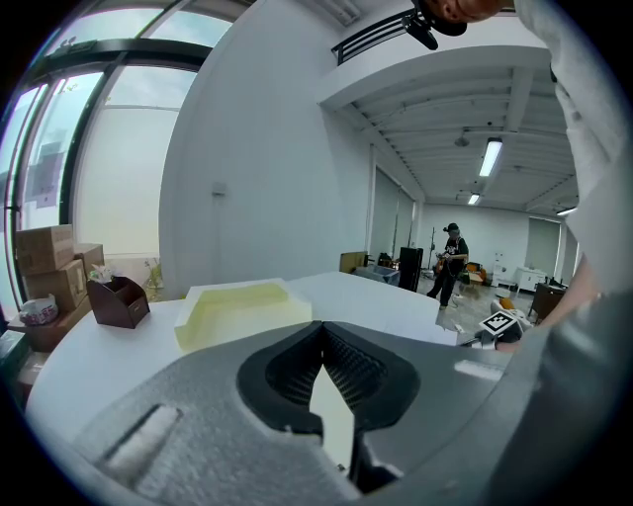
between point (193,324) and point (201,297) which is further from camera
point (201,297)

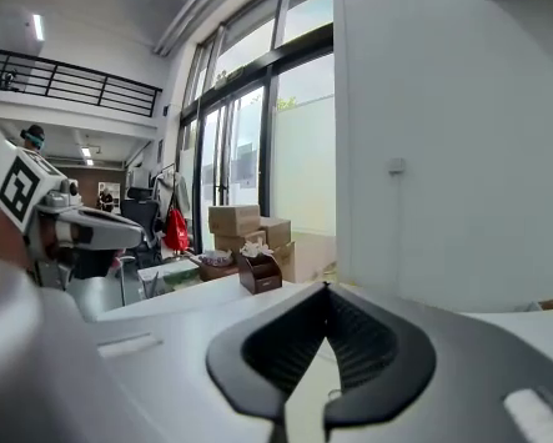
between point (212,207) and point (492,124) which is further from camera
point (212,207)

